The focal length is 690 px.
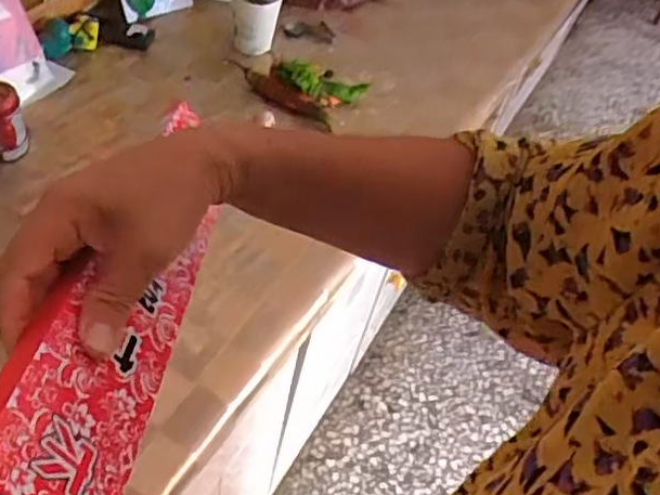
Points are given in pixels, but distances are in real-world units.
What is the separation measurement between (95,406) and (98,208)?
0.09 m

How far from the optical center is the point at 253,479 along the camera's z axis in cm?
132.1

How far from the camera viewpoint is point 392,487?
54.26 inches

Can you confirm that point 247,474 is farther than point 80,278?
Yes

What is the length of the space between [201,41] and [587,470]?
90.3cm

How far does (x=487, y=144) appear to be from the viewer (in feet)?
1.27

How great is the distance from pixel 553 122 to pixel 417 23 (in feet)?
4.87

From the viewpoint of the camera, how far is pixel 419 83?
1035mm

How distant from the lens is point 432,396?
153.8 cm

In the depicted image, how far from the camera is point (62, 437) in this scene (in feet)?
0.87

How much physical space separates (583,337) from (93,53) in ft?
2.47

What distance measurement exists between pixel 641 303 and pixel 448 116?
76.6cm

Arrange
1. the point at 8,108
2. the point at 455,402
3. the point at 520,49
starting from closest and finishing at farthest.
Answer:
the point at 8,108, the point at 520,49, the point at 455,402

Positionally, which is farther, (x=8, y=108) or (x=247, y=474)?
(x=247, y=474)

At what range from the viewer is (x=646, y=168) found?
307 millimetres

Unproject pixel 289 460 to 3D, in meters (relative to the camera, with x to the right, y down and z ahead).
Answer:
(-0.084, 0.427, 1.386)

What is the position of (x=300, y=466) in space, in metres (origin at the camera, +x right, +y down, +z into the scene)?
(-0.061, 0.429, 1.361)

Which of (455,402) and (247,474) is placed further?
(455,402)

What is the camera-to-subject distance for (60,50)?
0.87m

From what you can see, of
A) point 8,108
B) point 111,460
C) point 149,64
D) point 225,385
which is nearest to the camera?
point 111,460

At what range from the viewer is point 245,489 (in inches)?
51.49

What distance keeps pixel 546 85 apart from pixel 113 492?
8.128 ft

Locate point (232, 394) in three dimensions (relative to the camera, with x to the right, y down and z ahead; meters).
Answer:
(-0.090, 0.135, 0.628)
